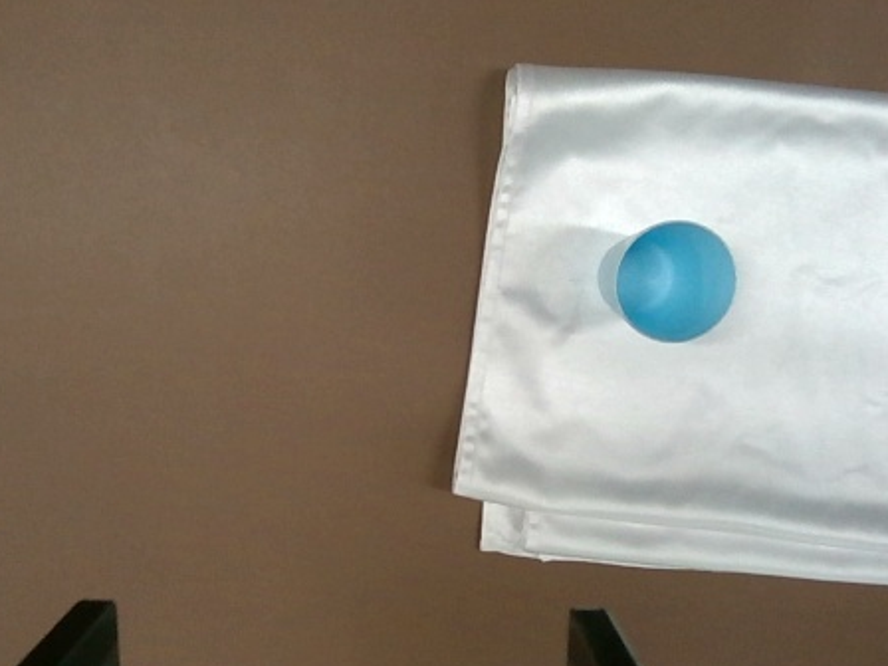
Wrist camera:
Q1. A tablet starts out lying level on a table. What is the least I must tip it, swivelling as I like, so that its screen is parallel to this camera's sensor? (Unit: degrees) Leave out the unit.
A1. 7

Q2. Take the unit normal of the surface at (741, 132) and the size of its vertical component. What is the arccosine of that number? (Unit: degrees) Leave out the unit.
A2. 11

